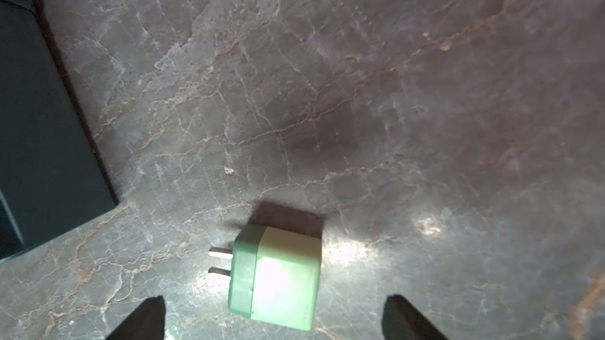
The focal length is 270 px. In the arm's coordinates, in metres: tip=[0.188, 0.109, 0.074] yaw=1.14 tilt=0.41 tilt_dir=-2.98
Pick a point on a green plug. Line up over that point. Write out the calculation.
Green plug: pixel (276, 258)
Going straight down, the gripper lands at: (291, 257)
Gap right in the image ≈ -0.008 m
Gap up in the image ≈ 0.000 m
Image right, in the arm's axes = (cos(yaw), sin(yaw)) = (cos(1.14), sin(1.14)) = (0.418, 0.909)
Image up, in the arm's axes = (-sin(yaw), cos(yaw)) = (-0.909, 0.418)
Move = gap right × image right + gap up × image up = -0.008 × (0.418, 0.909) + 0.000 × (-0.909, 0.418) = (-0.003, -0.007) m
Goal = tip + move = (0.188, 0.109) + (-0.003, -0.007) = (0.185, 0.102) m
Distance to move = √((-0.003)² + (-0.007)²) = 0.008 m
Lined up already (within 0.02 m)? 0.008 < 0.02, so yes
